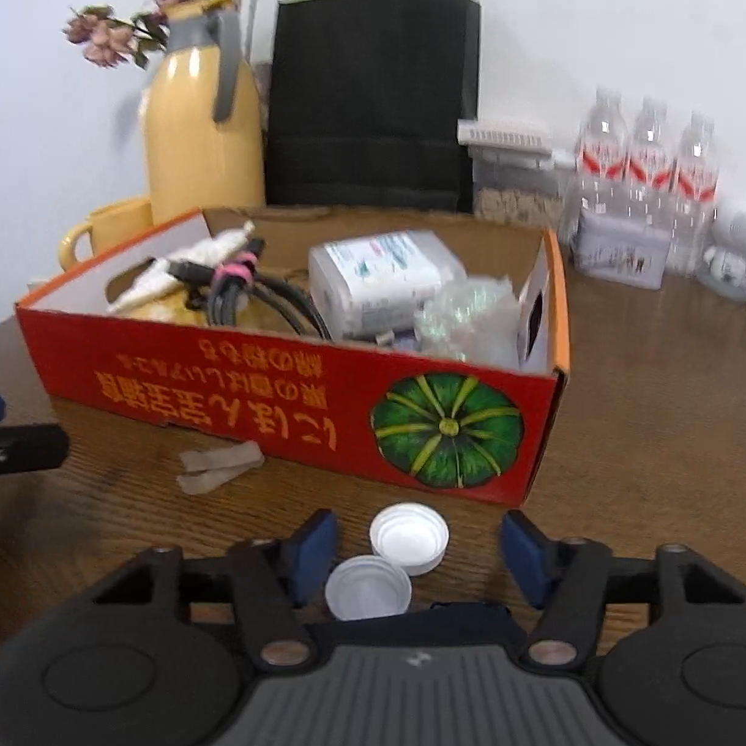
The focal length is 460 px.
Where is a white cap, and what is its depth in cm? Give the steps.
Position in the image: (407, 535)
Opposite edges: (377, 514), (443, 555)
Span in the image = √((443 − 377)² + (555 − 514)²) = 78 px
True span ≈ 3.0 cm
Depth = focal length × true span / span in the image = 460 × 3.0 / 78 = 17.7 cm
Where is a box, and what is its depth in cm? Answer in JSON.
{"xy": [366, 410], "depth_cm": 17.6}
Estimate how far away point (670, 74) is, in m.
0.396
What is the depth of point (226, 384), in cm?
18.6
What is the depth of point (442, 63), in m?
0.385
